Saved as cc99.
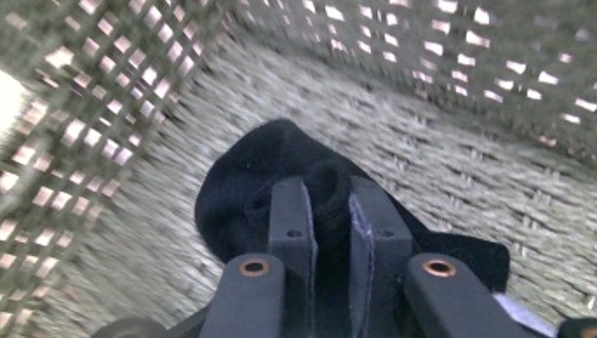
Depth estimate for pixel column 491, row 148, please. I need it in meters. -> approximately 0.149 m
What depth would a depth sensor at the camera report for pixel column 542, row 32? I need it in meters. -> approximately 0.110 m
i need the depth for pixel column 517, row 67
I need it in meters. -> approximately 0.127 m
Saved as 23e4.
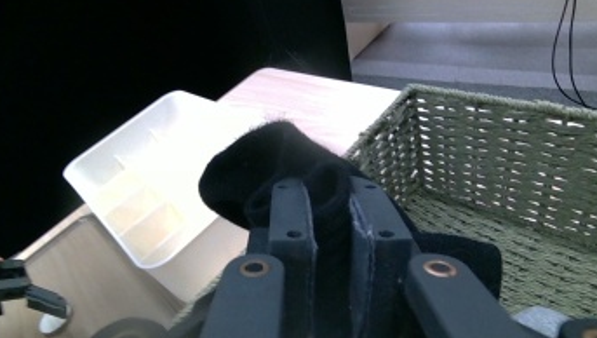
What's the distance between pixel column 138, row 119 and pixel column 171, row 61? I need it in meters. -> approximately 0.977 m
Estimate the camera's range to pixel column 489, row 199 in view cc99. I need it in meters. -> approximately 0.144 m
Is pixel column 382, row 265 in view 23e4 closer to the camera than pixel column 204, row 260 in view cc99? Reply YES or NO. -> YES
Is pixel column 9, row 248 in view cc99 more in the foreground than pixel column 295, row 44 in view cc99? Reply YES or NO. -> YES
